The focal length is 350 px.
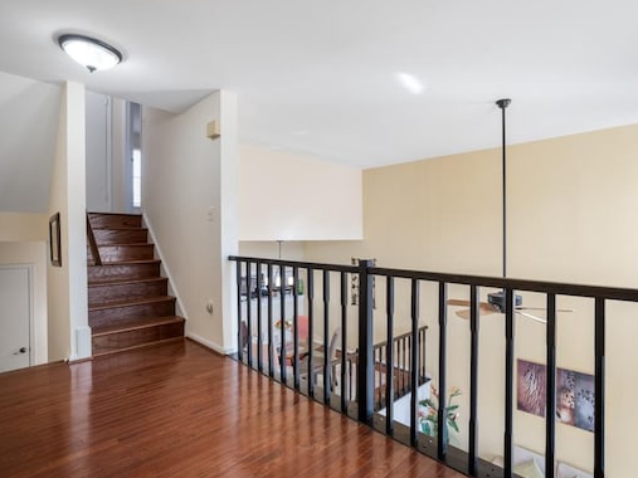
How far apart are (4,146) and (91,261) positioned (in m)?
1.28

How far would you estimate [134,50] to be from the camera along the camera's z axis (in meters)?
2.37

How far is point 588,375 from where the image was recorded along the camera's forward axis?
390 centimetres

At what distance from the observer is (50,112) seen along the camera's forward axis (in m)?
3.13

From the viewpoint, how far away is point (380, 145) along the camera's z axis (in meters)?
4.78

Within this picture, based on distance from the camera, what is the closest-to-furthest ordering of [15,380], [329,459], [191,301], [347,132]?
1. [329,459]
2. [15,380]
3. [191,301]
4. [347,132]

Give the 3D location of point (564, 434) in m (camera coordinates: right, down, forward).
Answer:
(3.04, 2.42, 4.25)

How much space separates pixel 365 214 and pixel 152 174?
11.7 ft

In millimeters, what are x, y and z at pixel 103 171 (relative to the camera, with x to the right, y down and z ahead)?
(-3300, -1034, 5565)

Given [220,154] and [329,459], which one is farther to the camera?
[220,154]

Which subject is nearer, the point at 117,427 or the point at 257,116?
the point at 117,427

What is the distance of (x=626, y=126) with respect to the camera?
3741 mm

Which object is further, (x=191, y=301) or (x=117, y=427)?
(x=191, y=301)

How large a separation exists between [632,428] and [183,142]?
5.59 m

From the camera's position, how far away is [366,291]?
2.00 meters

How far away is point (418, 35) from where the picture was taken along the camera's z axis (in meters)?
2.13

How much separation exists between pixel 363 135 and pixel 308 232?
1.86 meters

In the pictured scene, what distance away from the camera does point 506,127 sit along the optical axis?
12.8ft

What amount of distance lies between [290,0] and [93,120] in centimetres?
483

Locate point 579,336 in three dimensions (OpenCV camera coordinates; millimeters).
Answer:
(3009, 1125, 3967)

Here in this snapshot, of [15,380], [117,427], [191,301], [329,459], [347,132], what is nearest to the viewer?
[329,459]

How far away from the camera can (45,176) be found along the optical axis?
359 centimetres

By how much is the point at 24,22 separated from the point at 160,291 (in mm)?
2635
